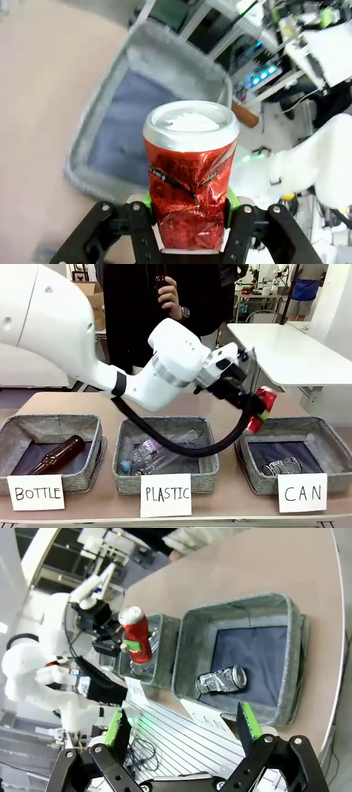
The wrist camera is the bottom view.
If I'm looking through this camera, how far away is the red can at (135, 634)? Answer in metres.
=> It's about 0.393m away.
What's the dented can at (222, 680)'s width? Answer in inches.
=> I'd say 1.9in.
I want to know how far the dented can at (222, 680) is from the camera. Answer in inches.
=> Looks like 16.6in.
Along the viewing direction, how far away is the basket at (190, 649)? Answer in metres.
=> Its depth is about 0.513m.
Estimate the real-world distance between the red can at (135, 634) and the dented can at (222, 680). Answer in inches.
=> Estimated: 8.2in.
